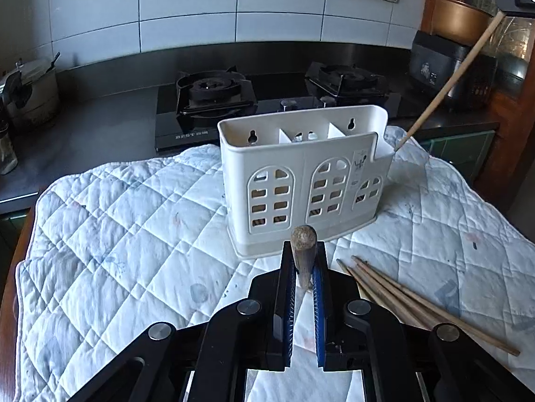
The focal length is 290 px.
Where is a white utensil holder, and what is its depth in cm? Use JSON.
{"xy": [310, 167], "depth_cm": 26.5}
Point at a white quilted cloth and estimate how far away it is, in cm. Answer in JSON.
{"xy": [131, 247], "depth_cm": 29.5}
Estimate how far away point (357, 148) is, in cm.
27.9
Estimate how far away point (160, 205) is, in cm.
36.2
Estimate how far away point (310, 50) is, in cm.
99.5
